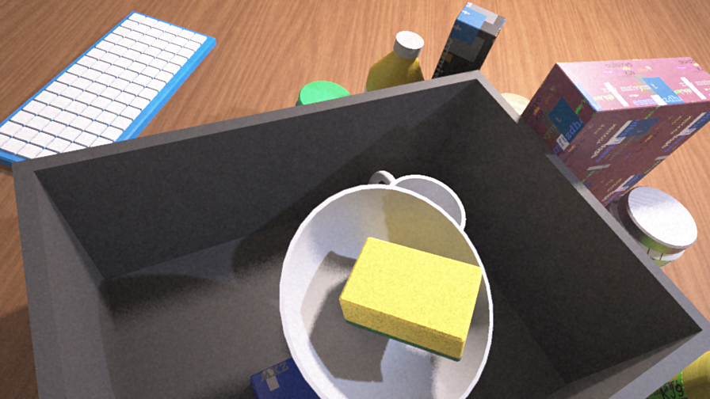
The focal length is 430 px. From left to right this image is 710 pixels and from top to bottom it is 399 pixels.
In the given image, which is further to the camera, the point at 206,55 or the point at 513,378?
the point at 206,55

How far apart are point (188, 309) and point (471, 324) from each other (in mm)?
261

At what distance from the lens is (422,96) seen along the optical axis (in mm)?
410

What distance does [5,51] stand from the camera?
22.01 inches

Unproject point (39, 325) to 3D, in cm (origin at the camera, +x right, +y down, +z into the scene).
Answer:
(-16.6, 6.7, 22.5)

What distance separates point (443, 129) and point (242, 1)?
0.46 m

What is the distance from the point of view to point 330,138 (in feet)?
1.30

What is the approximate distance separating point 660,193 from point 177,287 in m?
0.49

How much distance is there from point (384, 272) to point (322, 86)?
264mm

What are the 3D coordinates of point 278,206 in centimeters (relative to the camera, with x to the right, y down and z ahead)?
(-8.0, 0.7, 44.8)

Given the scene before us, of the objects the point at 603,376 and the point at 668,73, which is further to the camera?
the point at 668,73

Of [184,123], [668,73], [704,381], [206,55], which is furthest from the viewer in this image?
[206,55]

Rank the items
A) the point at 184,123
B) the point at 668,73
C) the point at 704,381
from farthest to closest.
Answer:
the point at 184,123, the point at 668,73, the point at 704,381

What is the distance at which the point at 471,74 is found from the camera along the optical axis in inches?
16.99

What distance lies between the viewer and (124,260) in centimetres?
39.9

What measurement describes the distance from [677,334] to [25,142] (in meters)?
0.64

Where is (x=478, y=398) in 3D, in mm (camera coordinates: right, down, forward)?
(119, 192, 411)

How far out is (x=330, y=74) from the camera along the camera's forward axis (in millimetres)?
657

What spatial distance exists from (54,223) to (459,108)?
0.38 m

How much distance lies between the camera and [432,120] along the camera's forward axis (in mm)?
454

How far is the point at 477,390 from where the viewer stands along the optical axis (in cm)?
41.6

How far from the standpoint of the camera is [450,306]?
0.944 ft

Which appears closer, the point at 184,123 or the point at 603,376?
the point at 603,376
